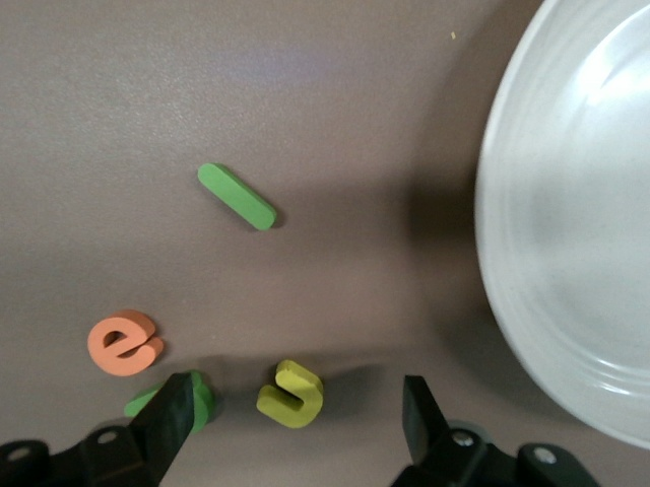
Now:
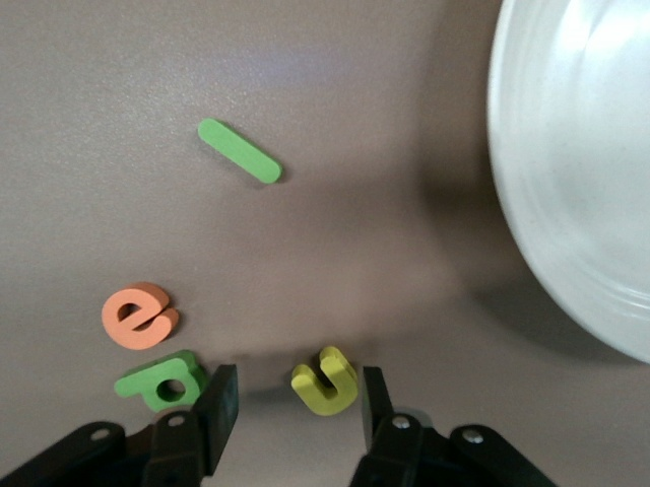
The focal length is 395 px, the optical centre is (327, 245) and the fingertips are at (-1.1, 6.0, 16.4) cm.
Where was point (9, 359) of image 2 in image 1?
out of view
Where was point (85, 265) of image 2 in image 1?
[76, 289]
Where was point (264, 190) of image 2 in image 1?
[257, 233]
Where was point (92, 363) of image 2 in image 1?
[75, 384]
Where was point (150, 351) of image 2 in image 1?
[133, 378]
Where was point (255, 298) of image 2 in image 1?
[239, 333]
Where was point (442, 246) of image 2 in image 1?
[416, 279]
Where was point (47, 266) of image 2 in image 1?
[38, 286]
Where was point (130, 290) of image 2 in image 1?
[117, 318]
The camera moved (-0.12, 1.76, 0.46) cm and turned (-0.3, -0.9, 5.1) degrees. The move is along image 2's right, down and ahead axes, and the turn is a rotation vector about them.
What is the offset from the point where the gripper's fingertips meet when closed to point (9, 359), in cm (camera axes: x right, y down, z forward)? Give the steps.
In image 1: out of view, so can't triangulate
Depth: about 16.2 cm
Right of the camera: about -13.2 cm
Down from the camera: about 4.8 cm
Offset = (right, down, depth) - fingertips = (-13.2, 4.8, 16.2) - (-1.1, 6.0, 16.4) = (-12.1, -1.2, -0.2) cm
If I closed now, would that point be between the fingertips? no
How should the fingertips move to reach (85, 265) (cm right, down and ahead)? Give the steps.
In image 1: (76, 289)
Lens distortion: small
With the camera's turn undone = (76, 289) rotated by (0.3, 0.9, -5.1) degrees = (90, 308)
Parallax in y = 308 - 265 = 43 px
Pixels from centre = 308 - 245 = 63 px
Depth = (focal length * move down - pixels from centre * move ahead) / parallax = (395 * 1.76 - 63 * 0.46) / 43 = (695.2 - 28.98) / 43 = 666.22 / 43 = 15.5 cm
Right of the camera = (x - centre x) * depth / focal length = (85 - 327) * 15.5 / 395 = -9.5 cm
Down from the camera = (y - centre y) * depth / focal length = (265 - 245) * 15.5 / 395 = 0.8 cm
Offset = (right, down, depth) - fingertips = (-9.5, 0.8, 15.5) - (-1.1, 6.0, 16.4) = (-8.4, -5.2, -0.9) cm
If I closed now, would that point be between the fingertips? no
